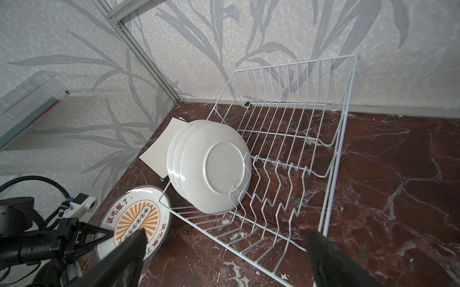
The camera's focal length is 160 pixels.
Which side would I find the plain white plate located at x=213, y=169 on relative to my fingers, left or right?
From what I can see, left.
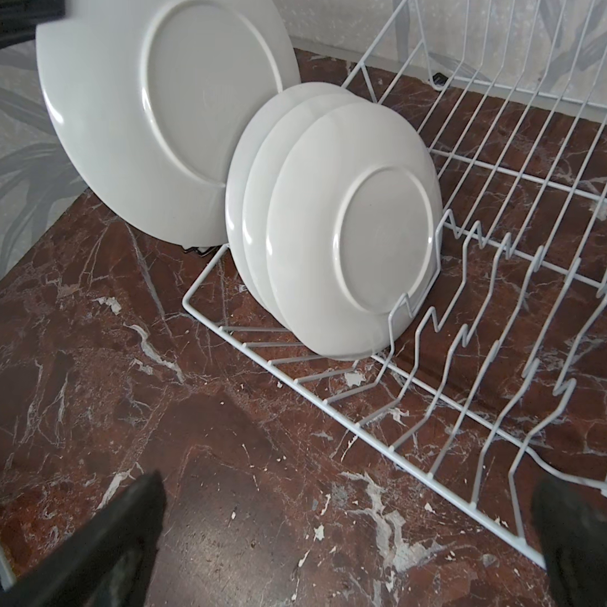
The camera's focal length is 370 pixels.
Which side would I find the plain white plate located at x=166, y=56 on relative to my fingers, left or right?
From what I can see, left.
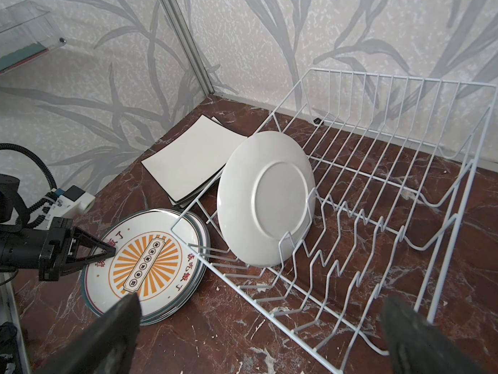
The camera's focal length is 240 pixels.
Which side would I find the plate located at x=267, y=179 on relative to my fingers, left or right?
From what I can see, right.
